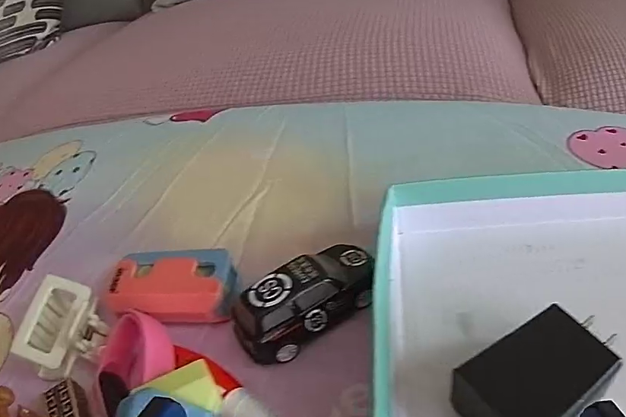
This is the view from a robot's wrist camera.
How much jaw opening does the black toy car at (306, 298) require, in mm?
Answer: I'd say 35 mm.
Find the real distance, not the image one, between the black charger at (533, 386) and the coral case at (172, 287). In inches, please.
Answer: roughly 7 in
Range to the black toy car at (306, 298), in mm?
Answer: Around 196 mm.
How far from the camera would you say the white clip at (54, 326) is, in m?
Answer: Roughly 0.20 m from the viewpoint.
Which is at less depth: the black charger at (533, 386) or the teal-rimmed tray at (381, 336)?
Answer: The black charger is the nearer one.
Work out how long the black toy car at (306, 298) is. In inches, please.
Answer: Maybe 3 in.
